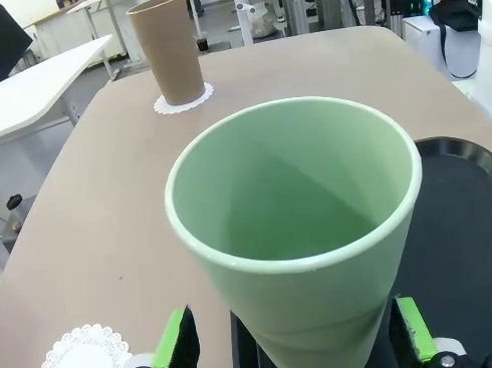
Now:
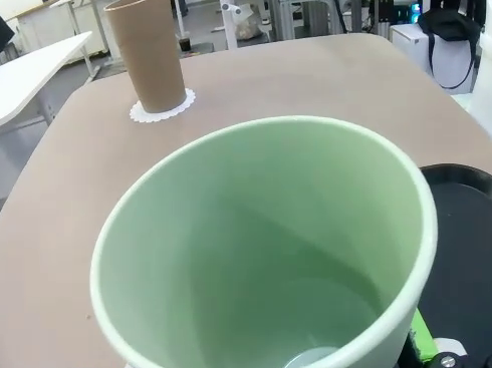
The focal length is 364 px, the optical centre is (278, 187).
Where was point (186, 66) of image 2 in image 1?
[204, 63]
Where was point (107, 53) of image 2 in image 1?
[126, 56]
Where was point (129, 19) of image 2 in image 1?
[150, 21]
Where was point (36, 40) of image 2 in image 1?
[55, 46]
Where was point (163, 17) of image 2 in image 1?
[182, 18]
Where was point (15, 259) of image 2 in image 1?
[53, 235]
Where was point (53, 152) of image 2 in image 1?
[84, 144]
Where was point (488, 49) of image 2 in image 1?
[485, 35]
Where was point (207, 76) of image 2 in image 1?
[224, 71]
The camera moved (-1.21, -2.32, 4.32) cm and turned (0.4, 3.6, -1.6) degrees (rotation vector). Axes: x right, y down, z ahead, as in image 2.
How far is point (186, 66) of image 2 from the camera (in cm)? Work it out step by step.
In image 1: (204, 63)
Lens distortion: too large to triangulate
Estimated depth ~ 59.2 cm
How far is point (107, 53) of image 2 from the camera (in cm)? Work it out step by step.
In image 1: (126, 56)
Lens distortion: too large to triangulate
Estimated depth ~ 341.1 cm
